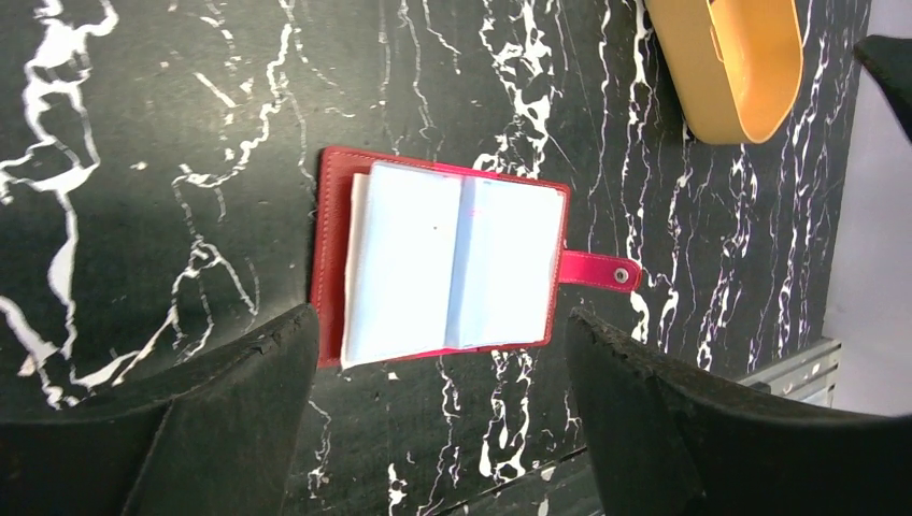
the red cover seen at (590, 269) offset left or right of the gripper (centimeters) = right: 9.5
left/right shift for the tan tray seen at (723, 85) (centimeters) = right: 18.5
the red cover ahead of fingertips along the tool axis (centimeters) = 10.7
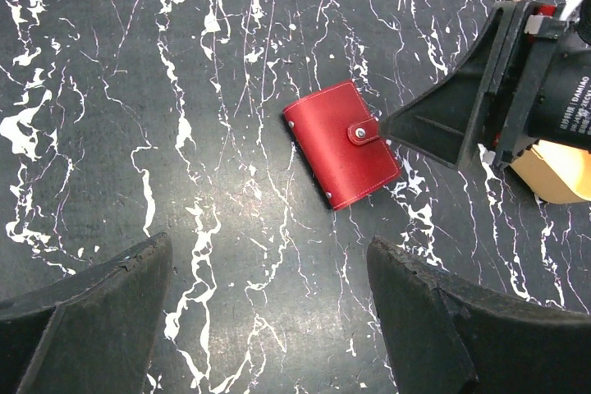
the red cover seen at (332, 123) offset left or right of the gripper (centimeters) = right: 5.5
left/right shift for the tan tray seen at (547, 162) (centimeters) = right: 27.7
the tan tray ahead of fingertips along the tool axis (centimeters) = 17.3
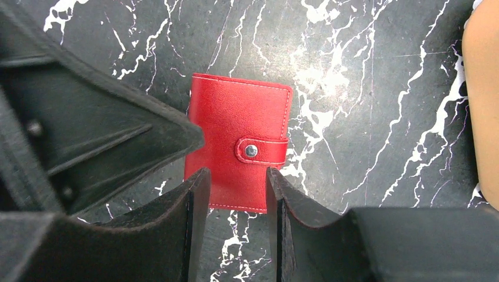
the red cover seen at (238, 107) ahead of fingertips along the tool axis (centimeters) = 6.2
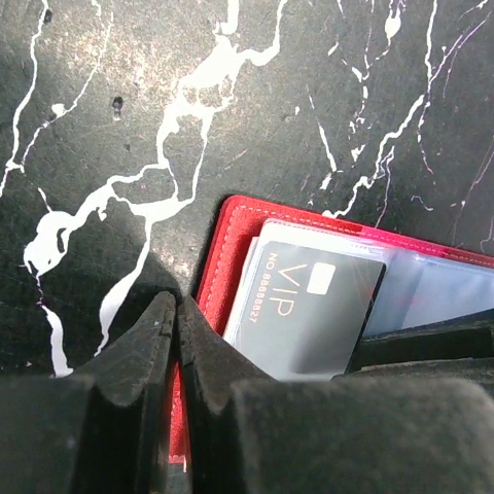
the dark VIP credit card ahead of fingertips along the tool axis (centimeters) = 0.9
